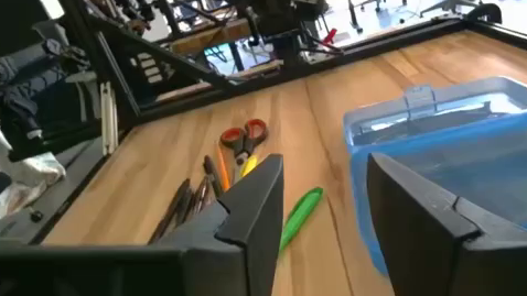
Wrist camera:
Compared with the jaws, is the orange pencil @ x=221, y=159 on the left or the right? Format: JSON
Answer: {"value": "left"}
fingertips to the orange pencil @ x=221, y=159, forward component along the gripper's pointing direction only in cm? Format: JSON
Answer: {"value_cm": 35.2}
